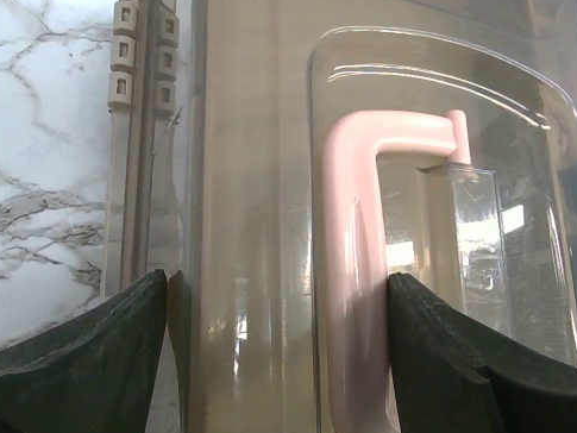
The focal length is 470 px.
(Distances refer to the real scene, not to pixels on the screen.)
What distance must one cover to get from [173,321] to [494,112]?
5.80 inches

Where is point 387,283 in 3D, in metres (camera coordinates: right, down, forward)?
(0.031, 0.021, 0.143)

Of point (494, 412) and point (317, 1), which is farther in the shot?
point (317, 1)

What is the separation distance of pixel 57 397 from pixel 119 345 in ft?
0.09

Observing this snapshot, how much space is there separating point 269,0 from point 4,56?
22.1 centimetres

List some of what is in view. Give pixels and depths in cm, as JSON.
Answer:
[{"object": "pink handle", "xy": [358, 293], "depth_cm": 13.8}]

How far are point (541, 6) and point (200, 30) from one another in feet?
0.54

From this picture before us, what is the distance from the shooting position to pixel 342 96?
6.35 inches

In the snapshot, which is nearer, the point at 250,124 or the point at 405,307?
the point at 405,307

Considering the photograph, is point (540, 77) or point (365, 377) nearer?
point (365, 377)

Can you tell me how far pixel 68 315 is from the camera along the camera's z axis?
0.938 ft

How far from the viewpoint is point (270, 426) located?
126 millimetres

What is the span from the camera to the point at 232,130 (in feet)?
0.47

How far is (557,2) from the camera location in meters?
0.22

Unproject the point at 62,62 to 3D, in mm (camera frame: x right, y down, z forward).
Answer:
(-151, -103, 315)

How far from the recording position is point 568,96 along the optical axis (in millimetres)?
204

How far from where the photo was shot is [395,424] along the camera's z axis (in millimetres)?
134

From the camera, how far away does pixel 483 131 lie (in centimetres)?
18.2
